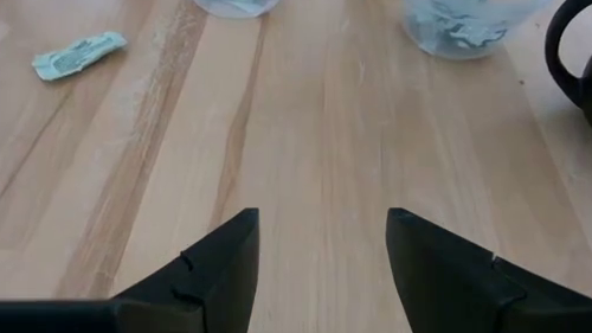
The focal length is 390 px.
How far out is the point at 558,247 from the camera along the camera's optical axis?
7.87 inches

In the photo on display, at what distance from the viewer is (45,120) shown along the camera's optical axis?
0.22m

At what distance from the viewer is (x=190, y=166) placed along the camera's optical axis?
0.698 ft

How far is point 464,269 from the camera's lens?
7.0 cm

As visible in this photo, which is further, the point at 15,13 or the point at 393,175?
the point at 15,13

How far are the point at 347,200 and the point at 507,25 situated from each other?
0.17 metres

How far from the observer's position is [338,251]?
7.46 inches

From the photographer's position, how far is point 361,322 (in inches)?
6.74

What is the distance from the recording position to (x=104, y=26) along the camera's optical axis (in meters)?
0.28

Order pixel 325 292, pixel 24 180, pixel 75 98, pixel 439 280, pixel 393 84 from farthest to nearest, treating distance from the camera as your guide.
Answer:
pixel 393 84 → pixel 75 98 → pixel 24 180 → pixel 325 292 → pixel 439 280

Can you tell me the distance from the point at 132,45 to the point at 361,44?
16.9 centimetres

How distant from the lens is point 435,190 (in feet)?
0.70

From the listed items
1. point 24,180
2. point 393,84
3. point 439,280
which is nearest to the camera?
point 439,280

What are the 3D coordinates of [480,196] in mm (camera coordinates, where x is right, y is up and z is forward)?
(102, -16, 215)

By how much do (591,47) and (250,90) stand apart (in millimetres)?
275

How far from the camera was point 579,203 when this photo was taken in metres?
0.22

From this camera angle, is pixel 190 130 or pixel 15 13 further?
pixel 15 13

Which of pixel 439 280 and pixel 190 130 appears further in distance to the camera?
pixel 190 130

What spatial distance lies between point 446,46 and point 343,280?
0.637 ft

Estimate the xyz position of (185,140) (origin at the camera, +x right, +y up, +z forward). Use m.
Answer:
(-0.065, 0.015, 0.223)

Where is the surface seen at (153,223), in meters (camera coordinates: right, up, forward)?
(-0.072, -0.028, 0.191)

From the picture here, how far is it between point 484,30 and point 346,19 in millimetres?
102

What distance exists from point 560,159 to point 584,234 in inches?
1.97
